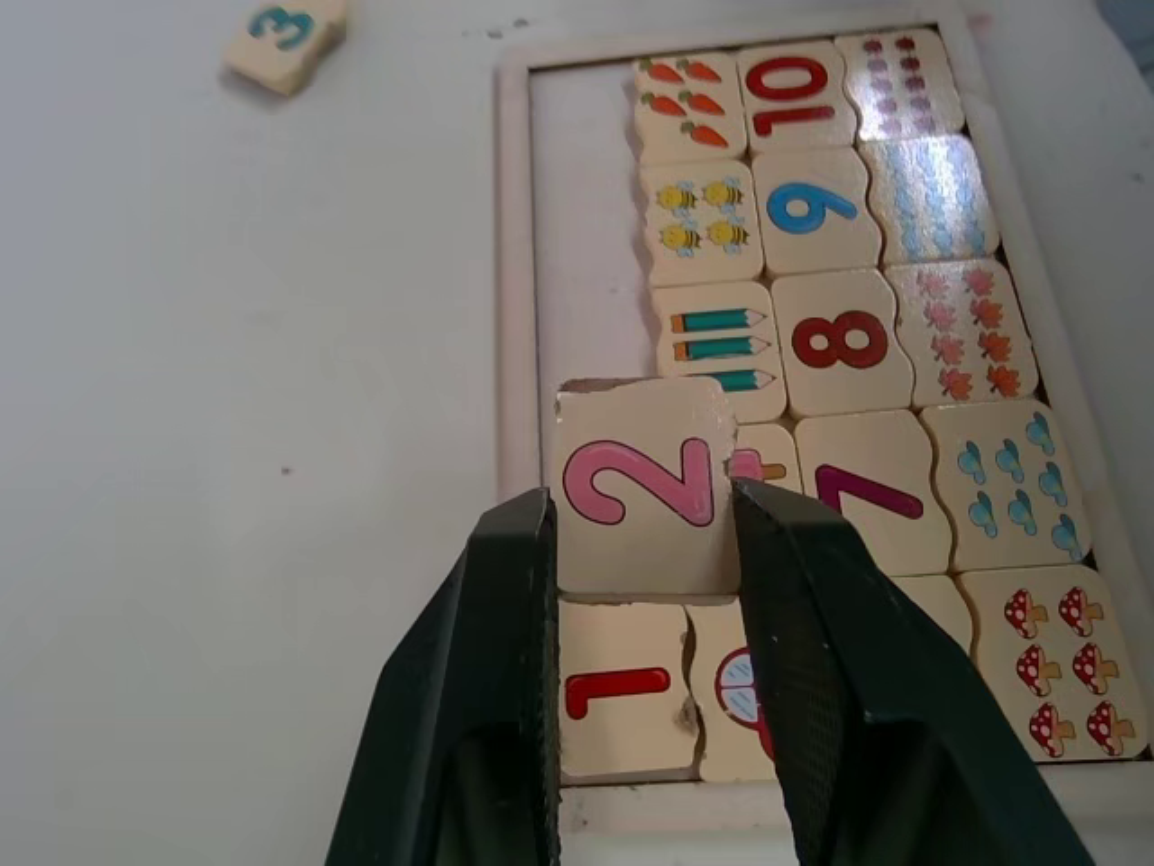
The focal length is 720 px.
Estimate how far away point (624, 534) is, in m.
0.10
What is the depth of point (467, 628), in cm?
6.9
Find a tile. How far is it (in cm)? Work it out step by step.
Position in the image: (1007, 488)
Endpoints: (993, 405), (1023, 564)
Apparent span = sqrt((1023 - 993)^2 + (564 - 405)^2) = 162 px
Real span: about 3.5 cm
Depth = focal length * real span / apparent span = 720 * 3.5 / 162 = 15.6 cm
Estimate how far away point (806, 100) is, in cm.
18.6
